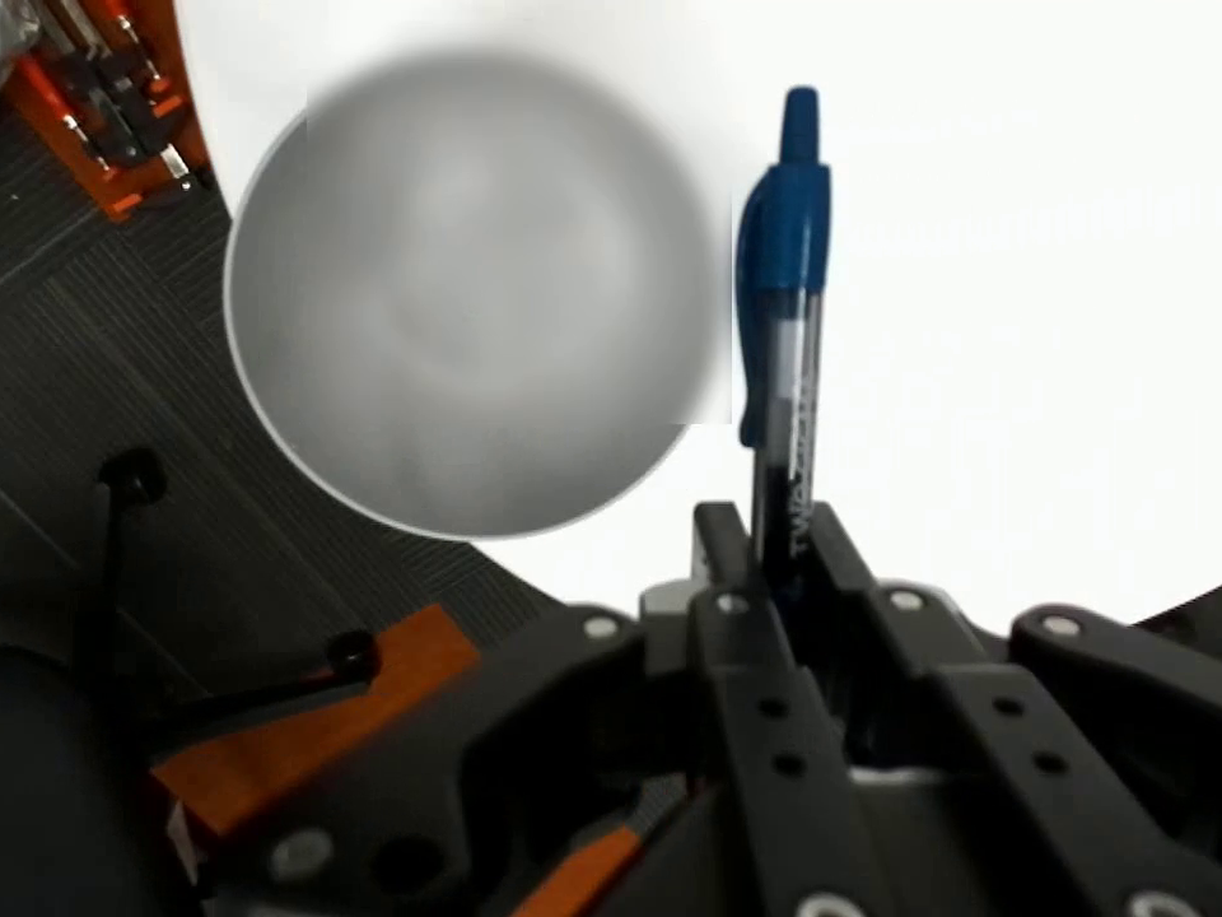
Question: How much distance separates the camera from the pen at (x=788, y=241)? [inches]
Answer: Roughly 5.6 in

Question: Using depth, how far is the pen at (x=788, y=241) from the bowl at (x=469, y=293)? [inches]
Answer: Roughly 10.2 in

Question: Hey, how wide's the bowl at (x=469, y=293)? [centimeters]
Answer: Roughly 17.2 cm

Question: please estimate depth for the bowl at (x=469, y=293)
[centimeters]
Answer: Roughly 38.5 cm

